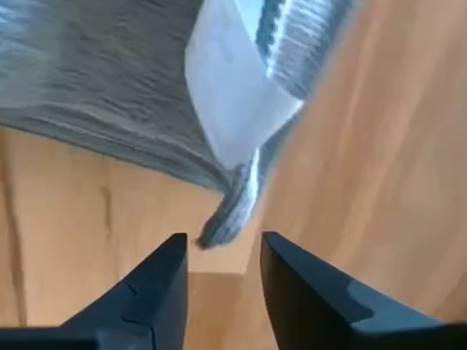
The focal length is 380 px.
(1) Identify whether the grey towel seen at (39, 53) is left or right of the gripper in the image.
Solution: Left
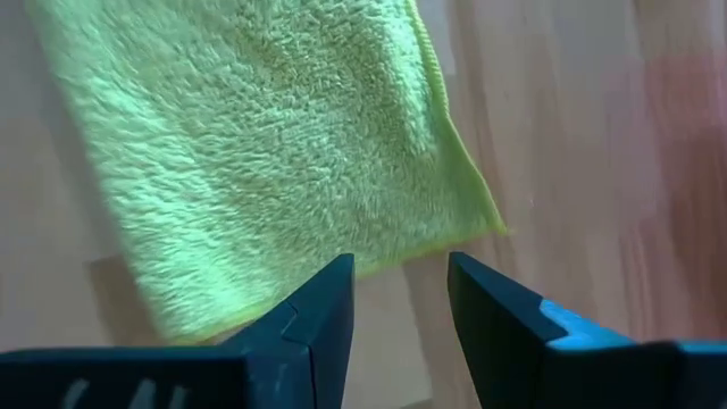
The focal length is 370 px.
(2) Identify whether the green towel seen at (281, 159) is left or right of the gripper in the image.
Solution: Left
